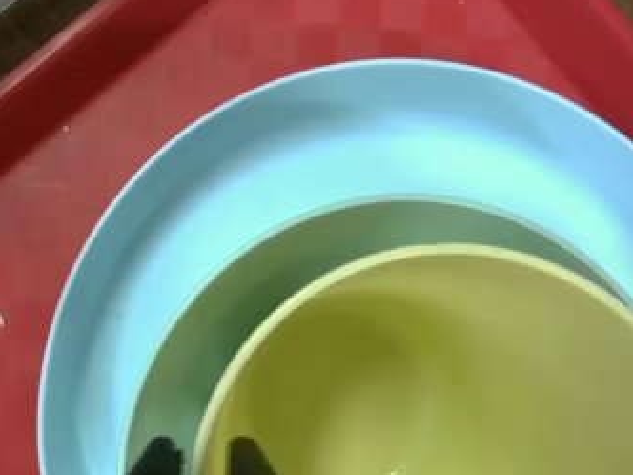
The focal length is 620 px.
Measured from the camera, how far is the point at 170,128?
0.176 meters

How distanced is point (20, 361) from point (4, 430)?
20 mm

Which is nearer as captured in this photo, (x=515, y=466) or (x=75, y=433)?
(x=515, y=466)

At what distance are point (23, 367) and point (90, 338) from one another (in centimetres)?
2.5

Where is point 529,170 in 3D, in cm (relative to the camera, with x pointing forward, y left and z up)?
(18.5, -5.7, 1.9)

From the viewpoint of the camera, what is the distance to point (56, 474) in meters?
0.146

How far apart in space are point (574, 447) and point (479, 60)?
0.117 m

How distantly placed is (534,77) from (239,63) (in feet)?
0.287

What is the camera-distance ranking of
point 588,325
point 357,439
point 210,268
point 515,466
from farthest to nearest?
1. point 210,268
2. point 357,439
3. point 515,466
4. point 588,325

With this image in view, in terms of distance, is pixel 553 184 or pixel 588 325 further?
pixel 553 184

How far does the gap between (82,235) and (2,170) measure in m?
0.030

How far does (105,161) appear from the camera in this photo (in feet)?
0.564

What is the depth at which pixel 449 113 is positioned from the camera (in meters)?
0.180

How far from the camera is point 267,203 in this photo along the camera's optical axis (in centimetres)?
17.7

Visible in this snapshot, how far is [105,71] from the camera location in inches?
6.70

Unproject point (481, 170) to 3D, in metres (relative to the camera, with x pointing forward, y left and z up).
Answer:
(0.186, -0.045, 0.019)

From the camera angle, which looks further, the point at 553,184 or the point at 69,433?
the point at 553,184

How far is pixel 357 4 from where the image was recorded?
189mm

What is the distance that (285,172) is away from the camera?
17.7cm

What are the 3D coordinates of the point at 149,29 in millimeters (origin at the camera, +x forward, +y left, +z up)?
(172, 48, 60)

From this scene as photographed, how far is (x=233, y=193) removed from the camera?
0.571 ft

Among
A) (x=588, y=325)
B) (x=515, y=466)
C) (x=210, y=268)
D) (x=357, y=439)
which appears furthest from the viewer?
(x=210, y=268)

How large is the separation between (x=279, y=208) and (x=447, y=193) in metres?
0.048
